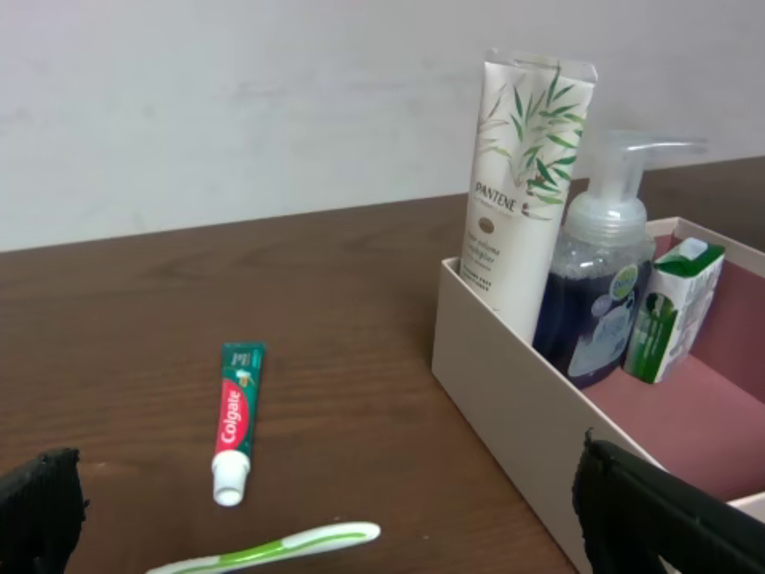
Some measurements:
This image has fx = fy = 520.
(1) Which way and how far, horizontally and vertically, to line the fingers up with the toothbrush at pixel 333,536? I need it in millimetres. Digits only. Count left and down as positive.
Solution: (-8, 153)
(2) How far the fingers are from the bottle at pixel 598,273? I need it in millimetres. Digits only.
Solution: 264
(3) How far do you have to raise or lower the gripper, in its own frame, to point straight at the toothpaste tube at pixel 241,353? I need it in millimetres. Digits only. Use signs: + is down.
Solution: 141
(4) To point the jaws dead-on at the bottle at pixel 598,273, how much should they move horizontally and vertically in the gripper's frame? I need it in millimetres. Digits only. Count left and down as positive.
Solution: (-162, 51)
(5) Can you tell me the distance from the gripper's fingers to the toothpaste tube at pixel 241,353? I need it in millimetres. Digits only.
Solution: 297
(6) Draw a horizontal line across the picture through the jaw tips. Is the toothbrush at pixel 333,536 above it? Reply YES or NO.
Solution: NO
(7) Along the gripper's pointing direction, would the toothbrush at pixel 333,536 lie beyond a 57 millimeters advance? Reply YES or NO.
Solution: YES
